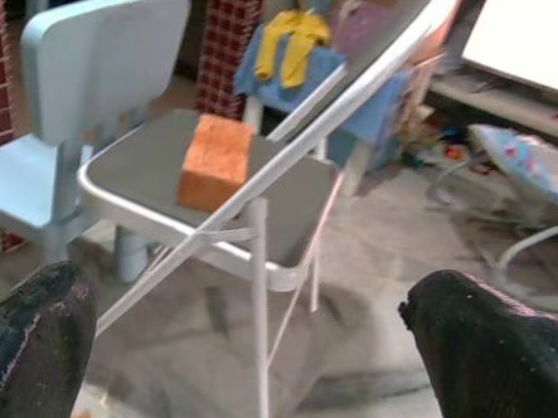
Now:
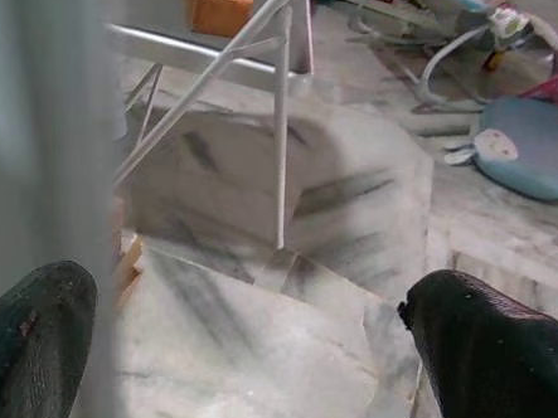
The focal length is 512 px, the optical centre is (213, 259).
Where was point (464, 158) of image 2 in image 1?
hidden
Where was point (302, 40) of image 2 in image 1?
[308, 227]
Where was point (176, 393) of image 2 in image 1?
out of view
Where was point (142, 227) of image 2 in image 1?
[116, 387]
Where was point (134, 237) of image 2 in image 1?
[101, 398]
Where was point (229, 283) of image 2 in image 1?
out of view
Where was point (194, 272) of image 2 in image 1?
out of view
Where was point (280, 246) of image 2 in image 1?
out of view
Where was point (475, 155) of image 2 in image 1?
hidden
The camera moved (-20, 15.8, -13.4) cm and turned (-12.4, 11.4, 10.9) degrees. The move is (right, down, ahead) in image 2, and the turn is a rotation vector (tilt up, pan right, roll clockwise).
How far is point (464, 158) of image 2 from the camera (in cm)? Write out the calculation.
In image 1: hidden, so can't triangulate
Estimated depth ~ 147.0 cm
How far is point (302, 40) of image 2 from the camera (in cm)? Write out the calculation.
In image 1: (308, 227)
Lens distortion: small
With the camera's turn undone = (308, 227) rotated by (12.4, -11.4, -10.9) degrees = (188, 106)
Parallax in x = 188 - 302 = -114 px
Pixels from centre = 188 - 213 = -25 px
Depth = (focal length * move right - pixels from centre * move ahead) / parallax = (512 * (-20) - (-25) * (-13.4)) / (-114) = (-10240 - 335) / (-114) = -10575 / (-114) = 92.8 cm
